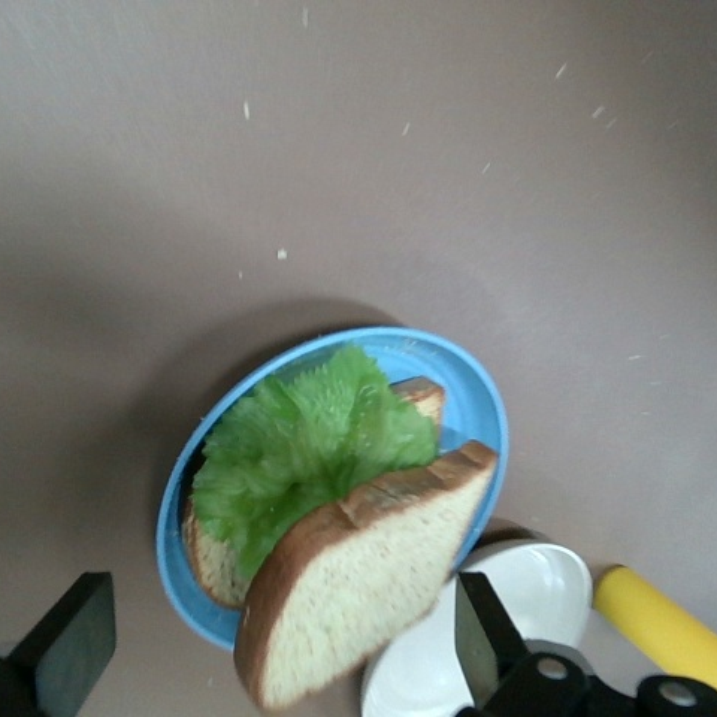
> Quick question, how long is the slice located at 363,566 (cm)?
Approx. 13.4 cm.
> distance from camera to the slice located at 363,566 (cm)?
Approx. 22.4 cm.
